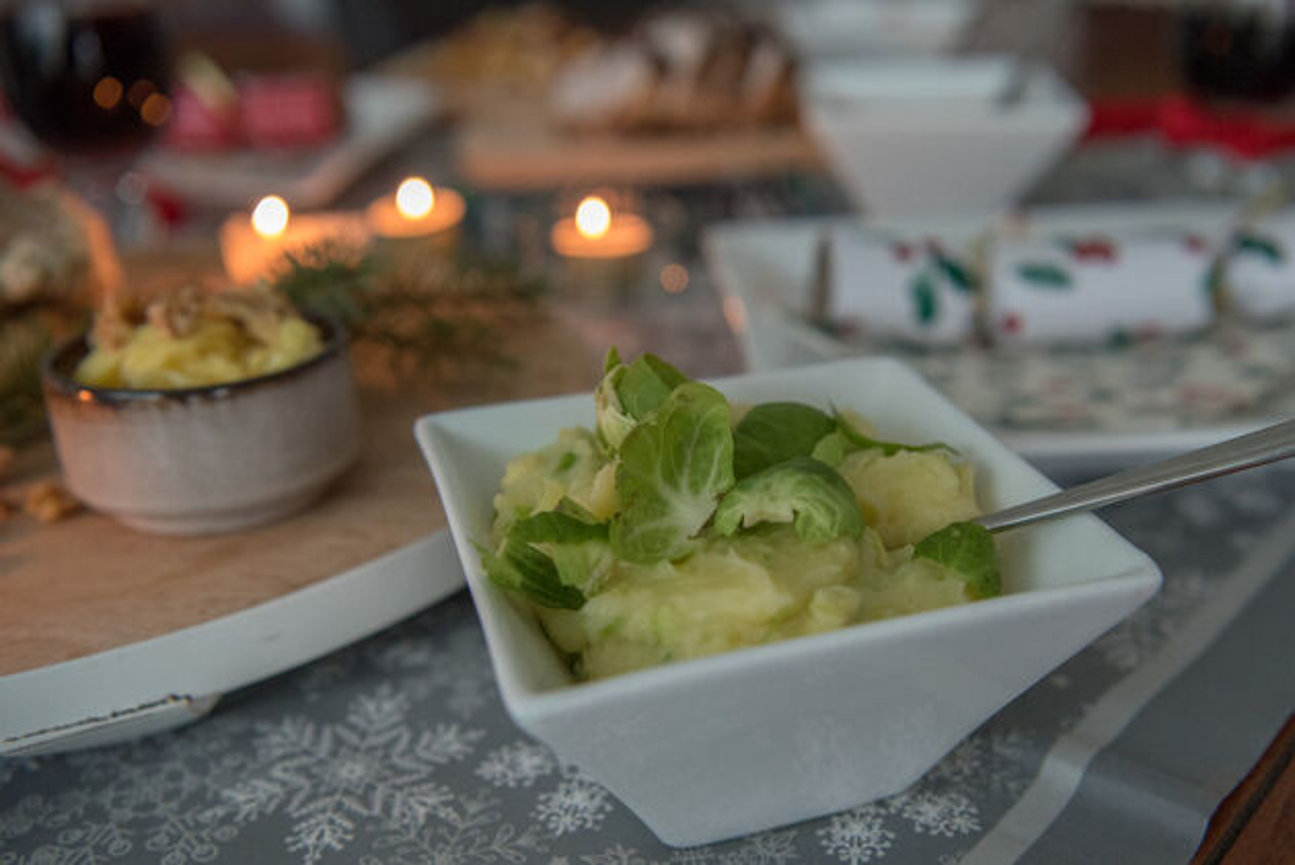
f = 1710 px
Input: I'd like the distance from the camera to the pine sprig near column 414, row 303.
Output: 61.3 cm
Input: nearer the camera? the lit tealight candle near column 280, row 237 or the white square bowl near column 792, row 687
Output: the white square bowl
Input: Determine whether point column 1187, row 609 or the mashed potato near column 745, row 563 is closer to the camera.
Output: the mashed potato near column 745, row 563
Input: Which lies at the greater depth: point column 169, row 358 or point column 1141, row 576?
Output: point column 169, row 358
